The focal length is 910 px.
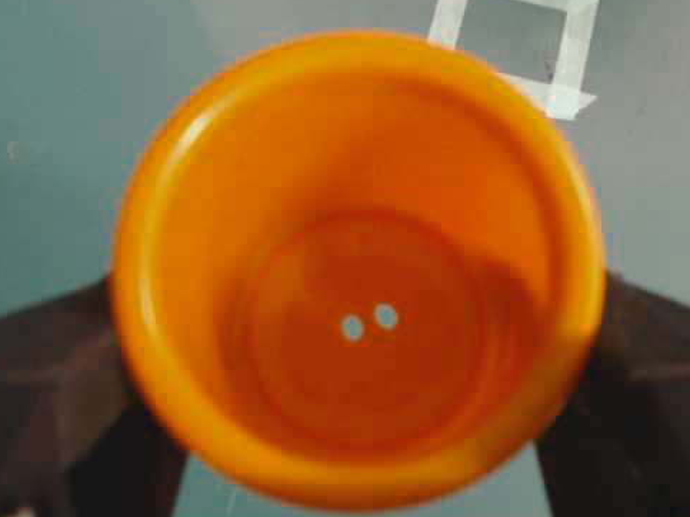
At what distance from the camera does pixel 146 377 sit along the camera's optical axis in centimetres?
10.7

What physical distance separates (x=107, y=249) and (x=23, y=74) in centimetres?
8.1

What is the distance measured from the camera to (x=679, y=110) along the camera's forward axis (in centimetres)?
36.5

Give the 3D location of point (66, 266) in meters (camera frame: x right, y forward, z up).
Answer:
(-0.106, 0.346, -0.003)

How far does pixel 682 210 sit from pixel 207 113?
0.283 m

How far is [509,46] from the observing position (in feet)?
1.213

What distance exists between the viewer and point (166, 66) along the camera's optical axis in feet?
1.196

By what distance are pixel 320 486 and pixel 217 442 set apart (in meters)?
0.013

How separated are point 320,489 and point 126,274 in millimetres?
34

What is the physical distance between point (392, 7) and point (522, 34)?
5.5 cm

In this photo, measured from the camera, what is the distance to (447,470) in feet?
0.343

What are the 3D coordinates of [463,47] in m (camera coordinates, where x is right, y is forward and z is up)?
(0.049, 0.369, 0.086)

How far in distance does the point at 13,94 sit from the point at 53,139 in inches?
1.00

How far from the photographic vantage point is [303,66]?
118 millimetres

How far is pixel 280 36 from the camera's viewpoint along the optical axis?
369 mm

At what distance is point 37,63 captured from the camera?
0.364 meters

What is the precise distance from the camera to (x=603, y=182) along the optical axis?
0.358 metres

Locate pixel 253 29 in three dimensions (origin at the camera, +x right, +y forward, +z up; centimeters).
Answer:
(-3.7, 36.9, 9.4)
